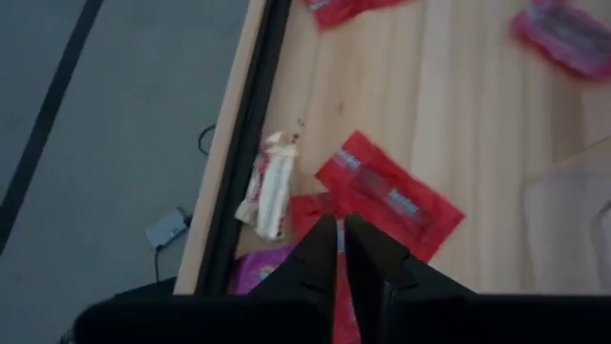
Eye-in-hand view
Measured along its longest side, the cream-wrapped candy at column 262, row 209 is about 3.2 inches.
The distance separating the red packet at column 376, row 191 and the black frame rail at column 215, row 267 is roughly 5.4 inches.
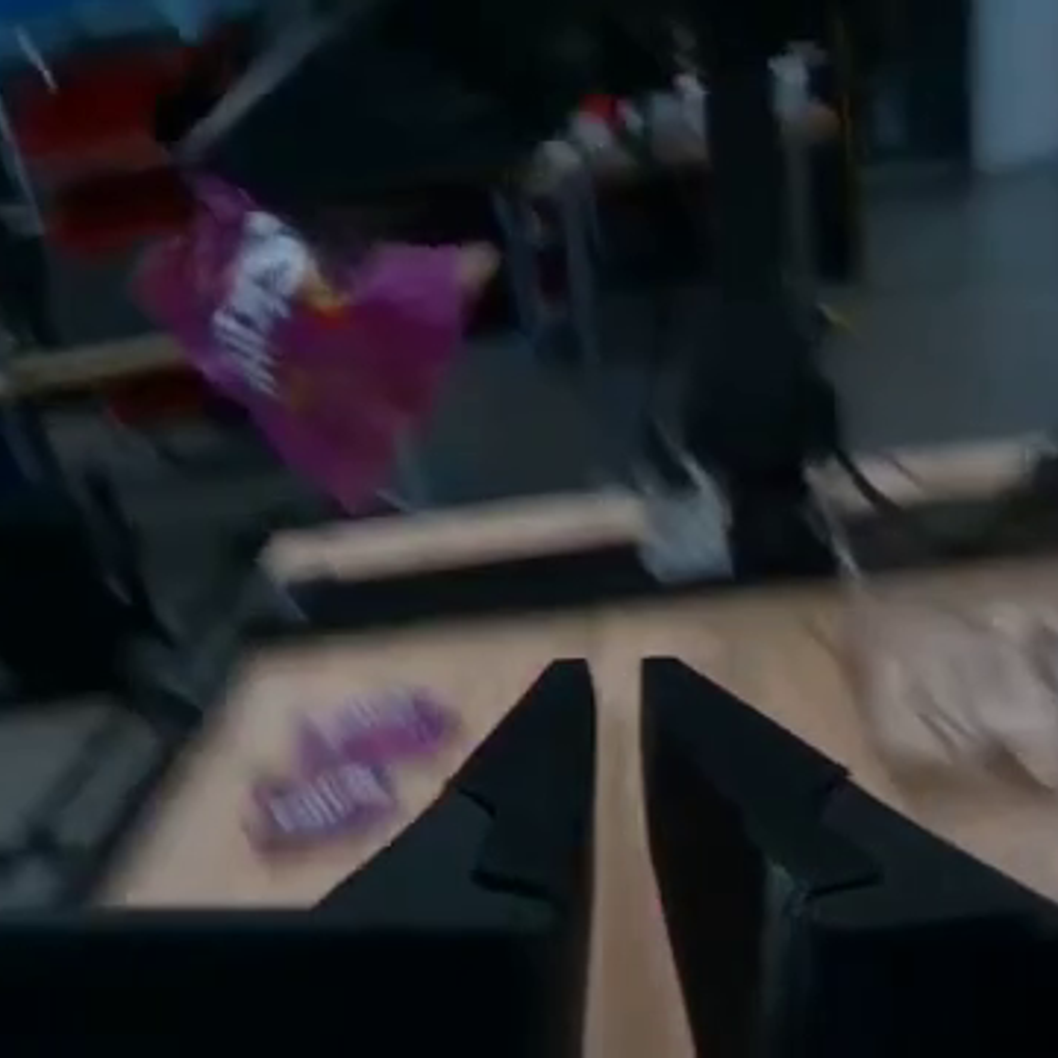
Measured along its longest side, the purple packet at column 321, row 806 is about 3.0 inches.
